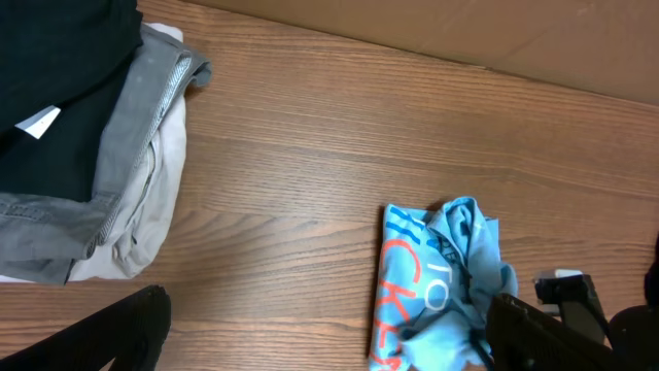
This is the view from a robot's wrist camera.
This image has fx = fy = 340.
Q: Is the dark fabric seen at x=69, y=39 rightward of where the gripper currently is?
A: no
Q: Homework: in the wrist camera image, how far above or below the gripper axis is the dark fabric seen at x=69, y=39? Measure in centimetres. Reply in plain English.
A: In end-effector coordinates, the vertical delta from the gripper's pointing axis to the dark fabric seen at x=69, y=39 is 6.2 cm up.
Q: By how much should the gripper move forward to bring its tips level with the dark fabric seen at x=69, y=39? Measure in centimetres. Reply in plain English.
A: Projected onto the approach axis, the distance from the fingertips to the dark fabric seen at x=69, y=39 comes to 19.6 cm.
